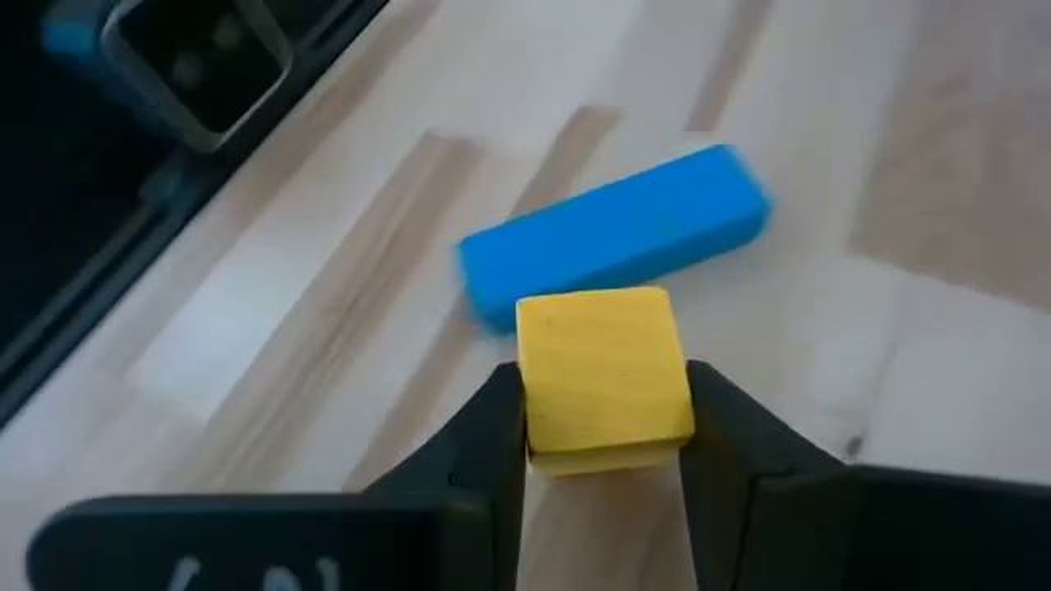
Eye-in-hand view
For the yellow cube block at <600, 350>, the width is 1.1 in.
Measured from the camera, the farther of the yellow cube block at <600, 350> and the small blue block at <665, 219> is the small blue block.
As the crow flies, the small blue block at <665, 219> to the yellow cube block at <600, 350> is 1.9 in.
